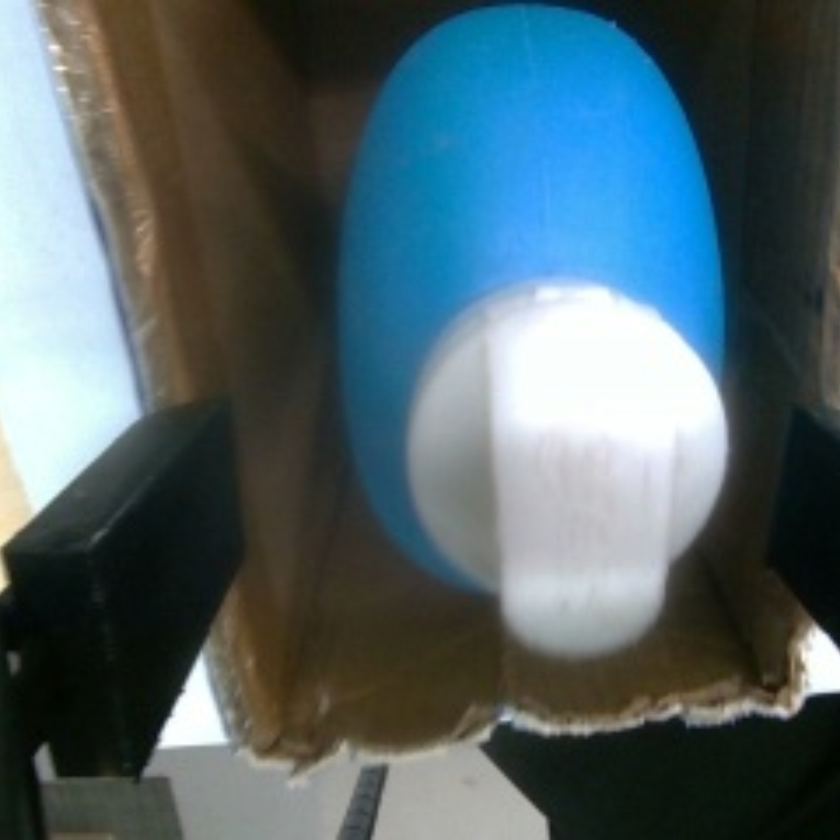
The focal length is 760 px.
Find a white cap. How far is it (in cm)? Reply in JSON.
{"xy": [568, 460], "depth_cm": 6.1}
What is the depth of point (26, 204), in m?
0.262
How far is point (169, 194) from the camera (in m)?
0.114
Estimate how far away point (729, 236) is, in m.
0.128
